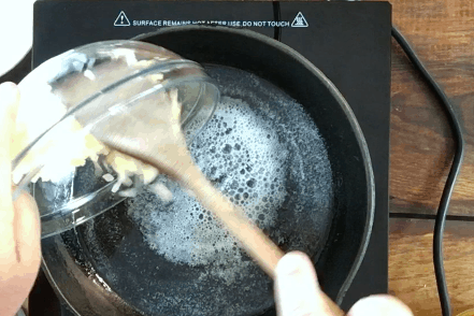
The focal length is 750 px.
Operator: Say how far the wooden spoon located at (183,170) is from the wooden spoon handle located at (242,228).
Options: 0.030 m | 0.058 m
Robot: 0.058 m
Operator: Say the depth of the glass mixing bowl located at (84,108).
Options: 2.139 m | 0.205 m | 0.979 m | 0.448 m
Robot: 0.448 m
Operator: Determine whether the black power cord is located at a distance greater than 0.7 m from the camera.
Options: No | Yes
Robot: No
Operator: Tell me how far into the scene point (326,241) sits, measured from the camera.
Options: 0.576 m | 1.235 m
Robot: 0.576 m
